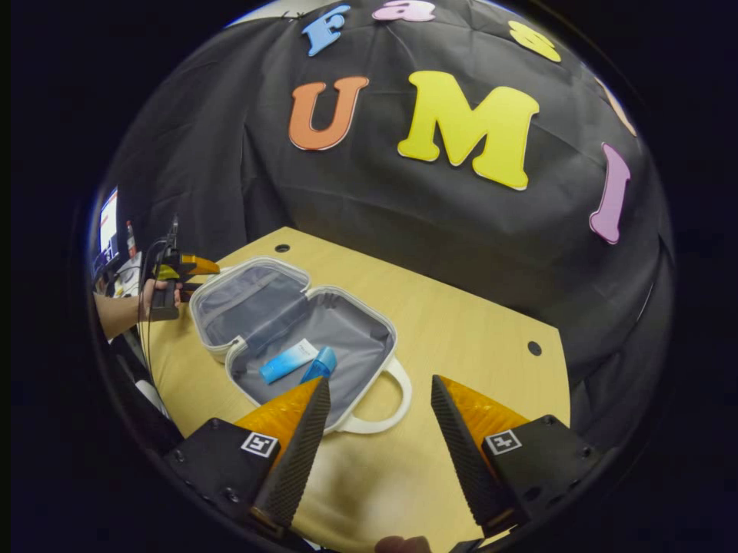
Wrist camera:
- the point at (573, 212) farther than the point at (550, 452) by: 43.2 centimetres
- closer to viewer the point at (298, 210) vs the point at (541, 185): the point at (541, 185)
- closest to lens, the point at (513, 226) or the point at (338, 235): the point at (513, 226)
